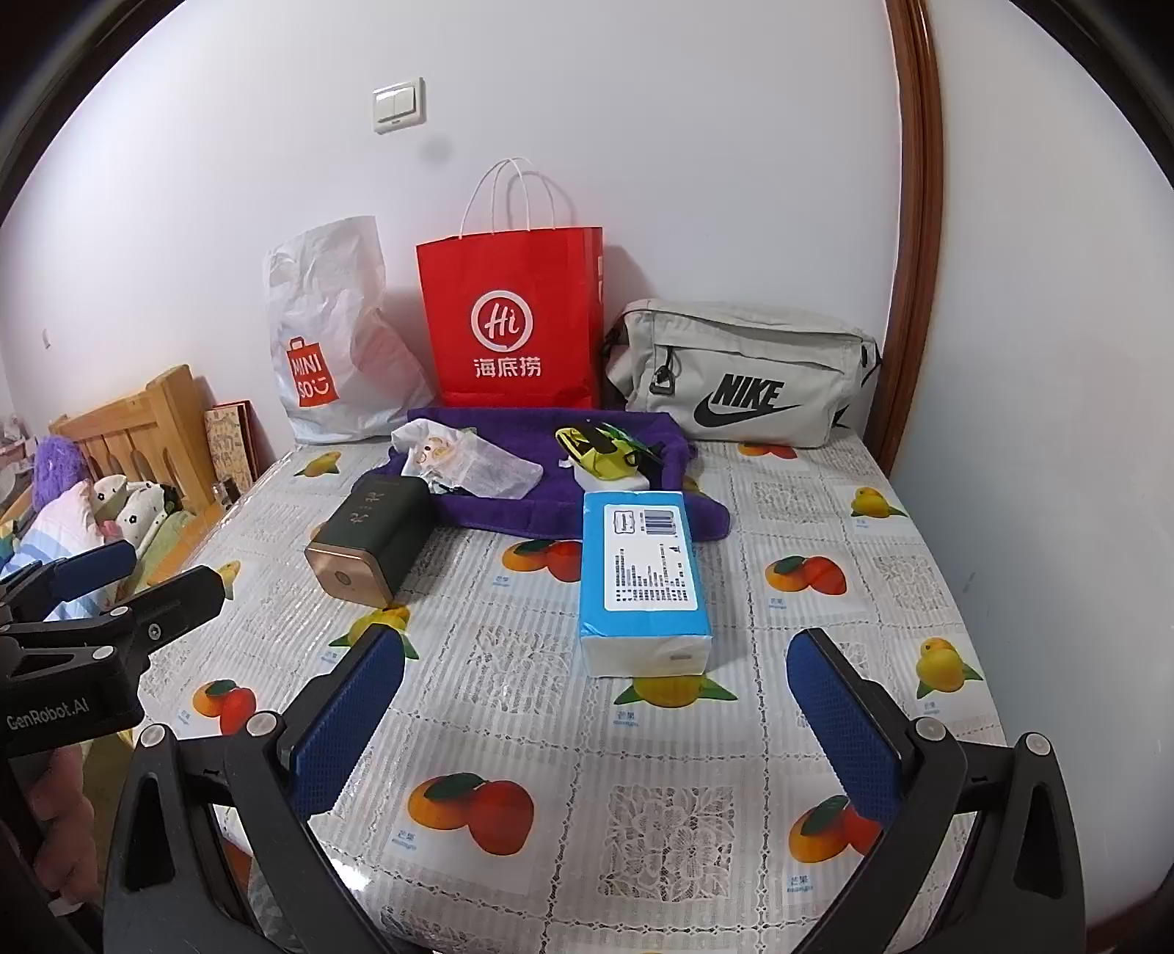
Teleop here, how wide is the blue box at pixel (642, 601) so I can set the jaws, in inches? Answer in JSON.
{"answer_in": 3.4}
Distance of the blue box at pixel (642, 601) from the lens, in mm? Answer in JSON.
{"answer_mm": 302}
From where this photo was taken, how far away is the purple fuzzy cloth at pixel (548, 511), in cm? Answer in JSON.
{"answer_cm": 42.8}
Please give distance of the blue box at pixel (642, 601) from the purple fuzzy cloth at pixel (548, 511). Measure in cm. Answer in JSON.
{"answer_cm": 15.8}
